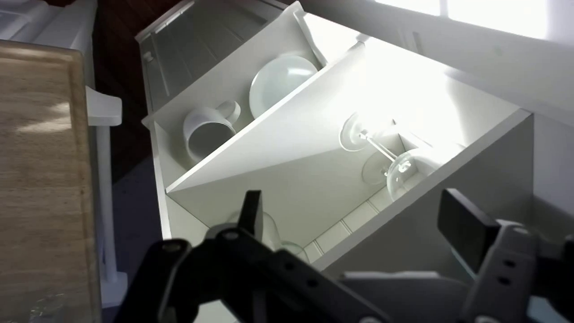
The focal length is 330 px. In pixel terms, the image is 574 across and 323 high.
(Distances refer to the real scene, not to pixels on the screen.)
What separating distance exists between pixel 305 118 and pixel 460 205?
0.36 meters

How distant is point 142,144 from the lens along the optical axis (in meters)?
1.62

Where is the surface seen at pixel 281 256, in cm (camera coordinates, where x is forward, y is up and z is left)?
(9.6, -2.7, 0.2)

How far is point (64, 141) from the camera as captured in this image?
1.792 ft

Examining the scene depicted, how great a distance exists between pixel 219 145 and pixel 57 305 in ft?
1.69

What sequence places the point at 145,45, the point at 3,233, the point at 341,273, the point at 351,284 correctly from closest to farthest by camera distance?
the point at 351,284
the point at 341,273
the point at 3,233
the point at 145,45

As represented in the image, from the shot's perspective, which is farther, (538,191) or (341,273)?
(538,191)

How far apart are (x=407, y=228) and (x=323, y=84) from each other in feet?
0.84

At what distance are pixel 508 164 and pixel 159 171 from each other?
0.45 m

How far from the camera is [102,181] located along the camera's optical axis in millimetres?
746

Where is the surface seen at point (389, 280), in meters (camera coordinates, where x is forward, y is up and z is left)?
(0.095, -0.034, -0.029)

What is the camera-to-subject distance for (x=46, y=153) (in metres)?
0.55

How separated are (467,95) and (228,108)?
0.44 meters

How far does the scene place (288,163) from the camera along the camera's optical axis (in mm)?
518

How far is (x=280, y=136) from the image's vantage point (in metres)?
0.49

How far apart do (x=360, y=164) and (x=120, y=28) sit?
1221 mm

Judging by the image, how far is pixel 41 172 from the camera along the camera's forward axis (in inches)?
21.96

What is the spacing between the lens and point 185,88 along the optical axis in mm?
666

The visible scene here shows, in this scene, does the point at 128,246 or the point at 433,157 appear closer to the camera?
the point at 433,157

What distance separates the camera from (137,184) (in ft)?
5.58

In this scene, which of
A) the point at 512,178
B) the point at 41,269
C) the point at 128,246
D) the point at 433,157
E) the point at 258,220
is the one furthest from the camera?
the point at 128,246

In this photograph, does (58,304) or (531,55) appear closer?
(531,55)

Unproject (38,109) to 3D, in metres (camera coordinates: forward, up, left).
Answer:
(0.507, 0.084, 0.386)
